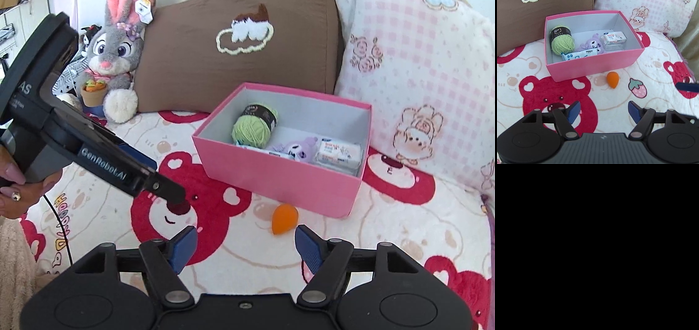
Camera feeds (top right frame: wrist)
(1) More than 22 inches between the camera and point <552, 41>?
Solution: Nope
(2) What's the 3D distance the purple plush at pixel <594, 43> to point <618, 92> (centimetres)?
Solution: Roughly 18.4 centimetres.
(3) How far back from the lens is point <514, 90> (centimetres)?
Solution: 29.6 centimetres.
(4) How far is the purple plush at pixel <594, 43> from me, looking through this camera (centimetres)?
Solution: Estimated at 36.5 centimetres.
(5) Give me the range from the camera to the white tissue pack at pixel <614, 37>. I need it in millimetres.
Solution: About 371 millimetres.
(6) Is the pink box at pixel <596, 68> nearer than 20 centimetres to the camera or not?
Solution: Nope
